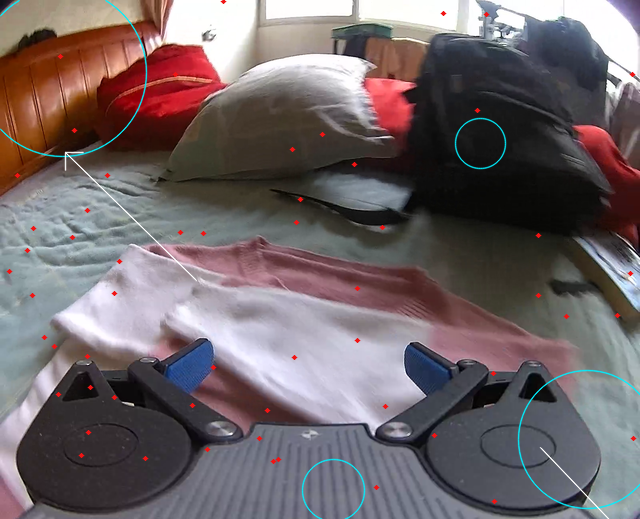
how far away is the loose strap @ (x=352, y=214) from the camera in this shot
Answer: 40.4 centimeters.
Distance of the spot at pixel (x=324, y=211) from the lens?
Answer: 42.7 centimeters.
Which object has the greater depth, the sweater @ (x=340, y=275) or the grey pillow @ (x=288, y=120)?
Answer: The grey pillow.
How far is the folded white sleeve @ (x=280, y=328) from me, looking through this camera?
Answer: 24.5 centimeters.
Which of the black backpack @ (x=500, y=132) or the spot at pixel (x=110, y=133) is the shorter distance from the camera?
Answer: The black backpack @ (x=500, y=132).
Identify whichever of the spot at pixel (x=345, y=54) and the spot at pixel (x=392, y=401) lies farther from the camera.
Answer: The spot at pixel (x=345, y=54).
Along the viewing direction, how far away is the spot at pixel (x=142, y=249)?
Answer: 32.7 centimeters.
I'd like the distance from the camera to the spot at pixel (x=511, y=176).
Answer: 30.7 centimeters.
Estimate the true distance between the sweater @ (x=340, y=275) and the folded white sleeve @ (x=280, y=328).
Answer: 9.7 centimeters.
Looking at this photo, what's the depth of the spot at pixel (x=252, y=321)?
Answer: 25.0 centimeters.
